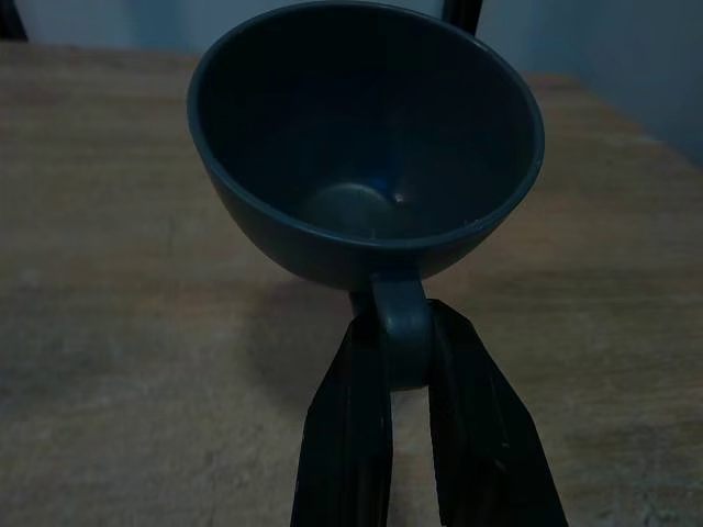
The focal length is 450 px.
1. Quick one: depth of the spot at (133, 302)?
Approximately 213 mm
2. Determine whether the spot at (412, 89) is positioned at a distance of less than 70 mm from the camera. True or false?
False
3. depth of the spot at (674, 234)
Approximately 304 mm
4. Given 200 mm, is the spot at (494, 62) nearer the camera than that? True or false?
True
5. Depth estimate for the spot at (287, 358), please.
Approximately 195 mm
